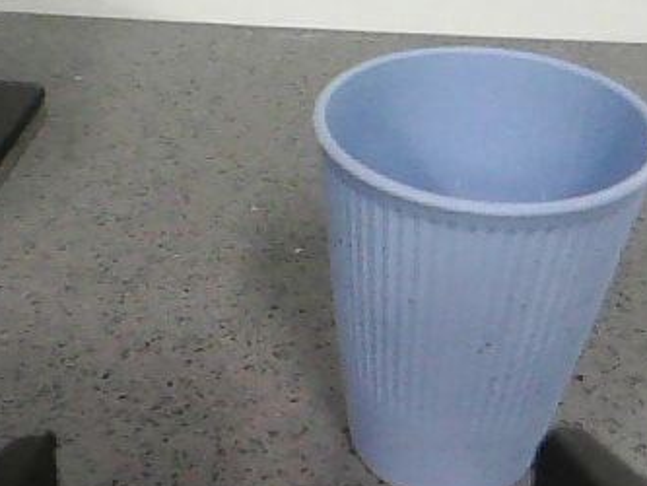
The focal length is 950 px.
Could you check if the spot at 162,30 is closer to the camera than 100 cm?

Yes

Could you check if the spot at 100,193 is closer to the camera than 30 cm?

No

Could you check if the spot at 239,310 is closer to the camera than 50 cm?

Yes

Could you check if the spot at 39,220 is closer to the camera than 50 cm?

Yes

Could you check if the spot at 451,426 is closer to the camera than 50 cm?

Yes

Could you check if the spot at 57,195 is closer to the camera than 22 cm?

No

